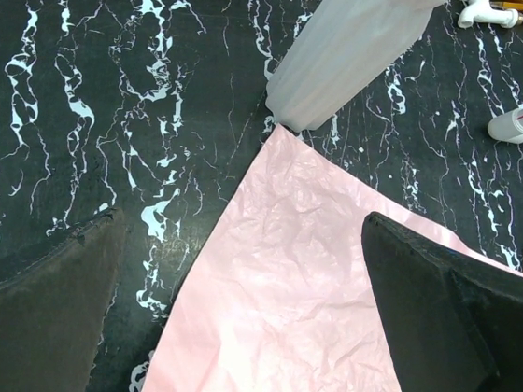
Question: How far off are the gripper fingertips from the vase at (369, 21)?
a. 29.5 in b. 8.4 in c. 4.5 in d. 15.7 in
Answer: b. 8.4 in

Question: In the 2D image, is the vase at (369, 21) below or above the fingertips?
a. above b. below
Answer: a. above

